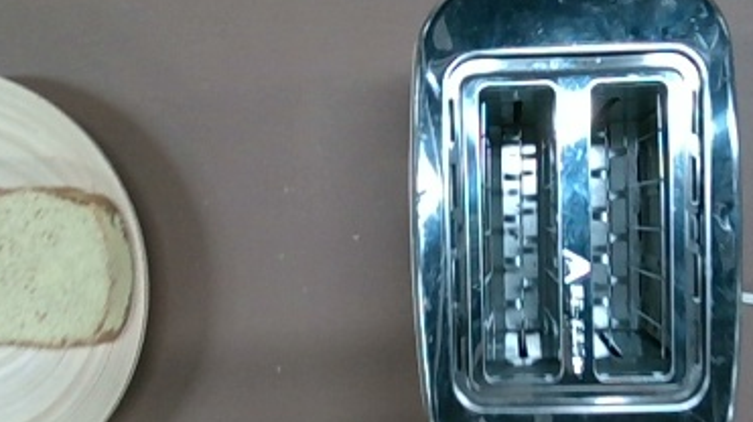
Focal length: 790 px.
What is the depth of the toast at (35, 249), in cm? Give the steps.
Physical size ≈ 11.4 cm
Opposite edges: (35, 187), (35, 347)
Apparent size = 347 - 187 = 160 px
Distance from the camera = focal length · physical size / apparent size = 790 · 11.4 / 160 = 56.3 cm
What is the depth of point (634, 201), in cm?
45.2
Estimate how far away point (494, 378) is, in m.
0.38
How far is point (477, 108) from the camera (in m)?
0.37
